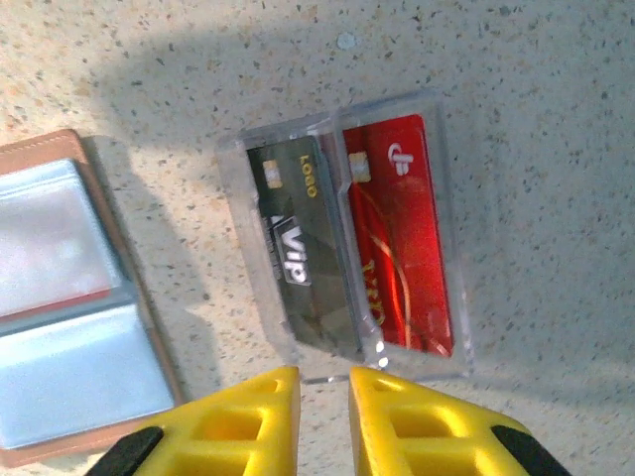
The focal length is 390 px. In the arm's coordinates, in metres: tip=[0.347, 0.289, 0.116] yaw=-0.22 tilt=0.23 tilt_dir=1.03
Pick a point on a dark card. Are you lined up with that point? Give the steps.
Dark card: at (303, 258)
Where the gripper would land: (311, 287)
Gap right in the image ≈ -0.003 m
Gap up in the image ≈ 0.012 m
Image right, in the arm's axes = (cos(yaw), sin(yaw)) = (cos(-0.22), sin(-0.22)) = (0.976, -0.218)
Image up, in the arm's axes = (-sin(yaw), cos(yaw)) = (0.218, 0.976)
Move = gap right * image right + gap up * image up = -0.003 * (0.976, -0.218) + 0.012 * (0.218, 0.976) = (0.000, 0.012) m
Goal = tip + move = (0.347, 0.289) + (0.000, 0.012) = (0.347, 0.301) m
Distance to move = sqrt(0.000^2 + 0.012^2) = 0.012 m
Lined up (within 0.02 m)? 0.012 < 0.02, so yes
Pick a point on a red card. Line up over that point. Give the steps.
Red card: at (402, 237)
Where the gripper would land: (311, 287)
Gap right in the image ≈ 0.033 m
Gap up in the image ≈ 0.024 m
Image right, in the arm's axes = (cos(yaw), sin(yaw)) = (cos(-0.22), sin(-0.22)) = (0.976, -0.218)
Image up, in the arm's axes = (-sin(yaw), cos(yaw)) = (0.218, 0.976)
Move = gap right * image right + gap up * image up = 0.033 * (0.976, -0.218) + 0.024 * (0.218, 0.976) = (0.037, 0.016) m
Goal = tip + move = (0.347, 0.289) + (0.037, 0.016) = (0.384, 0.305) m
Distance to move = sqrt(0.037^2 + 0.016^2) = 0.040 m
Lined up to begin with (within 0.02 m)? 0.040 >= 0.02, so no
